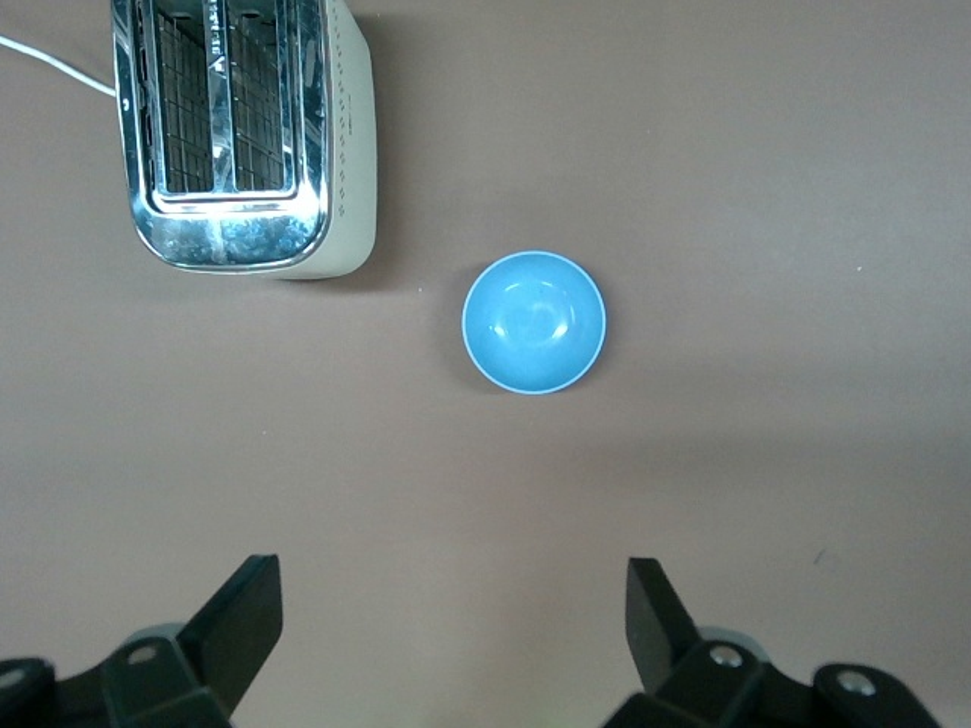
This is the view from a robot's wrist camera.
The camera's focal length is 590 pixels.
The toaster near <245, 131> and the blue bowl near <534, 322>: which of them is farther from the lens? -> the blue bowl
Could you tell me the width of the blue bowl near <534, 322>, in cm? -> 14.0 cm
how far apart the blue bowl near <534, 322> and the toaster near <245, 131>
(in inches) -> 12.1 in
